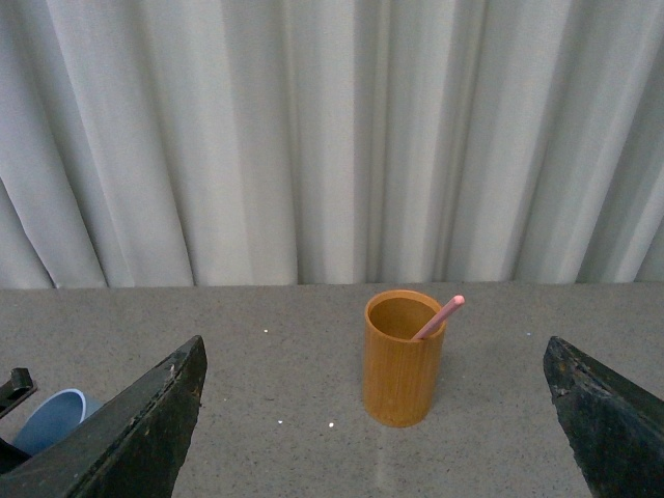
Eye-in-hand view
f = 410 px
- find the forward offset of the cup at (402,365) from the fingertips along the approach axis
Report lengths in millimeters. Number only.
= 215
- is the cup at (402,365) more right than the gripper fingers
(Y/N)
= Y
